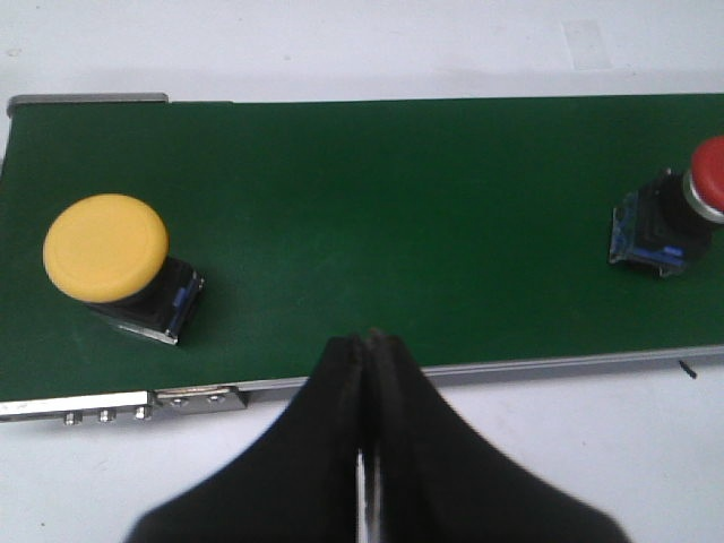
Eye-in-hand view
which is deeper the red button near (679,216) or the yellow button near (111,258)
The red button is farther.
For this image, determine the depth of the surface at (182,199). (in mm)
About 273 mm.
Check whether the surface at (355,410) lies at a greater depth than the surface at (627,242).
No
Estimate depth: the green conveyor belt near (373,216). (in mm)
280 mm from the camera.
